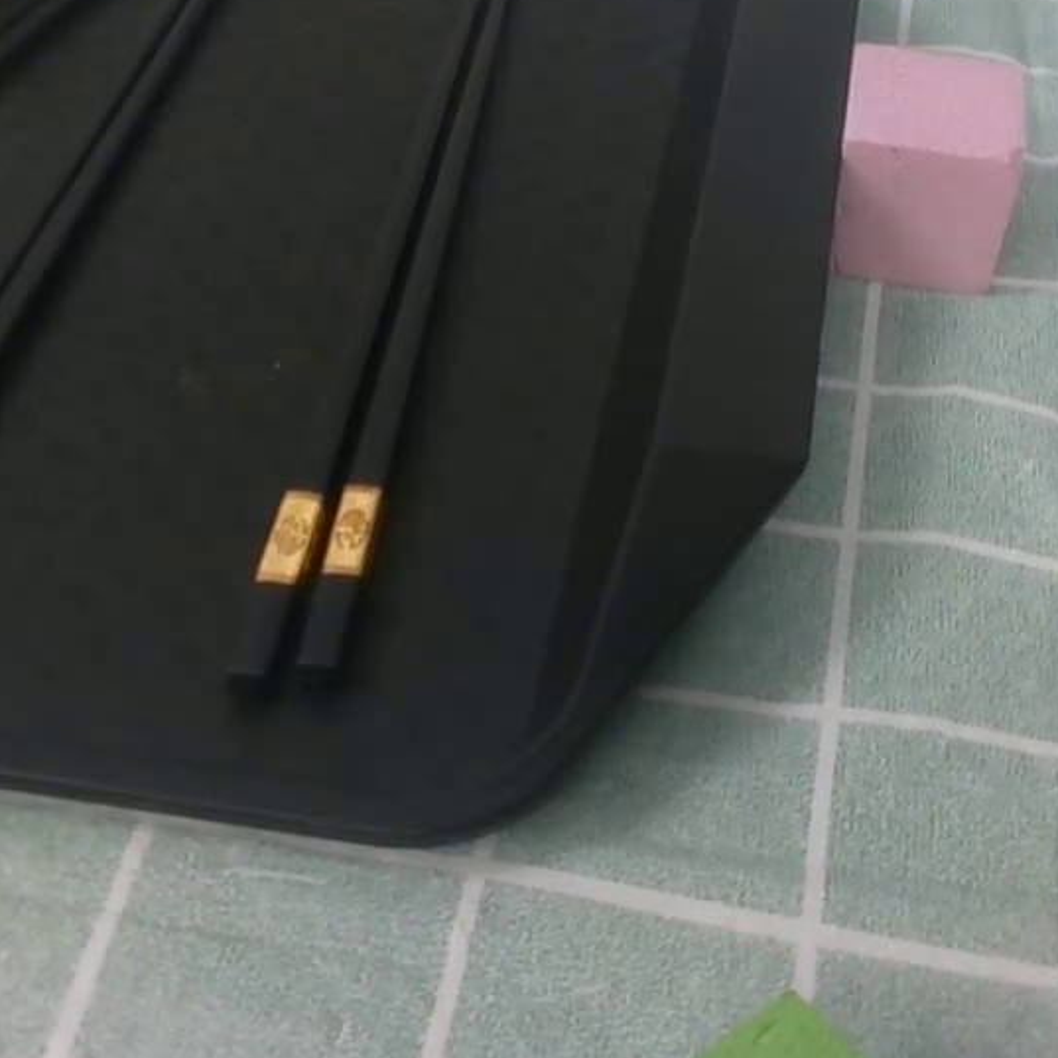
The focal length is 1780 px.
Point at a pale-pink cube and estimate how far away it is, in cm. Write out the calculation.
Location: (930, 168)
Edge pixels: (921, 288), (942, 50)
Span in the image = √((942 - 921)² + (288 - 50)²) = 239 px
Real span ≈ 5.0 cm
Distance from the camera = focal length × real span / span in the image = 1780 × 5.0 / 239 = 37.2 cm
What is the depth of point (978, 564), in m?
0.313
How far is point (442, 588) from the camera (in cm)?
30.3
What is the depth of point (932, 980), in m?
0.253
